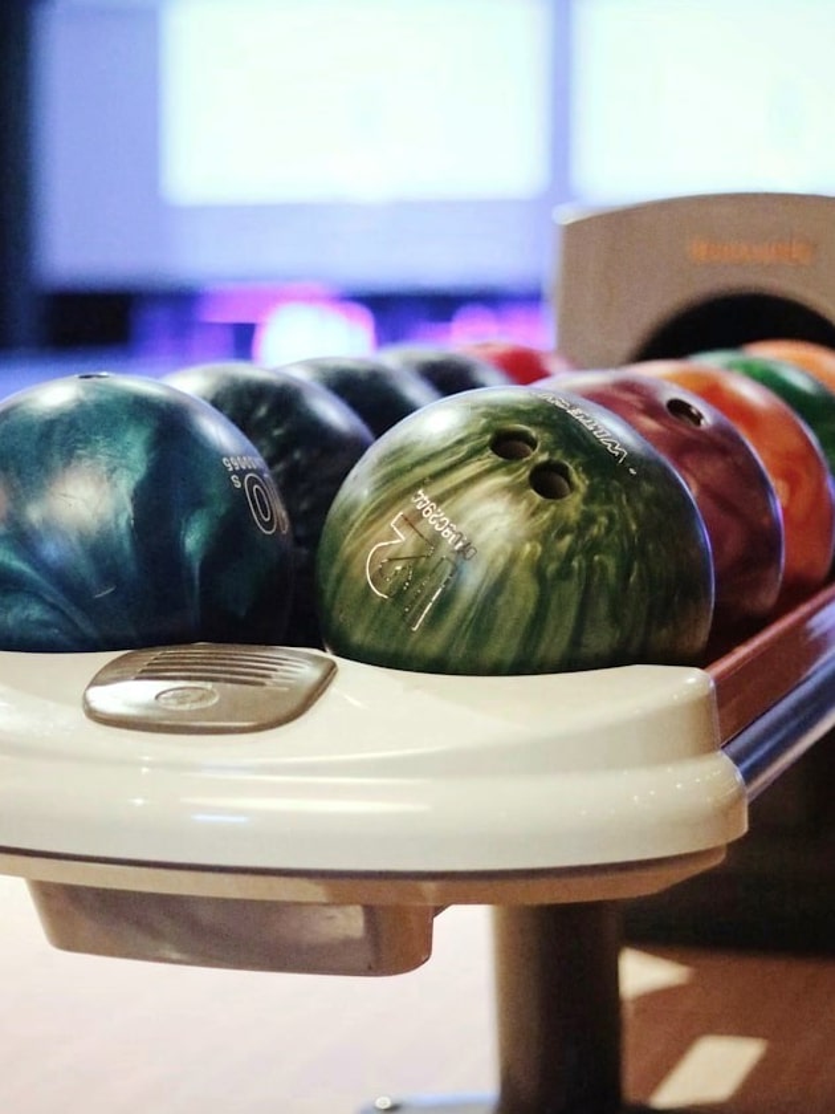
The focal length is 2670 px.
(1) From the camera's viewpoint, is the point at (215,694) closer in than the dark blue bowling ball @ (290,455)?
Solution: Yes
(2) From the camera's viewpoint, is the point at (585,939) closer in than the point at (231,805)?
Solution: No
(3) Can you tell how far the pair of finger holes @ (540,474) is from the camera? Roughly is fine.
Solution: 1.5 metres
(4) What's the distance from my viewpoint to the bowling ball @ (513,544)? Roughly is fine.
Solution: 1.5 metres
